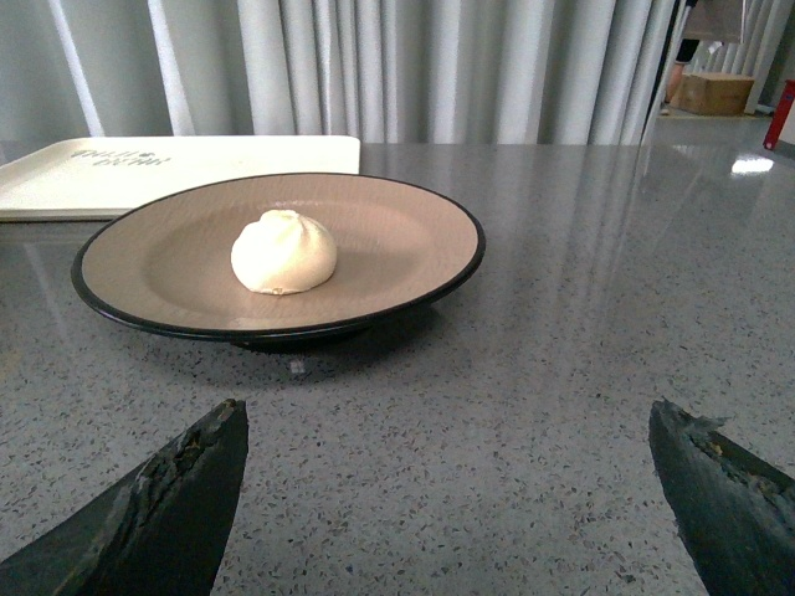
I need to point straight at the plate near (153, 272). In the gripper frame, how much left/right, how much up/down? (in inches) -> Left by 5.6 inches / down by 2.0 inches
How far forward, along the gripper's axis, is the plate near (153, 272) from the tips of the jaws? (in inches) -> 6.5 inches
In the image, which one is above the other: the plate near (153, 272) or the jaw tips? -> The plate near (153, 272)
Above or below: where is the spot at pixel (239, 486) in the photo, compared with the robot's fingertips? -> Below
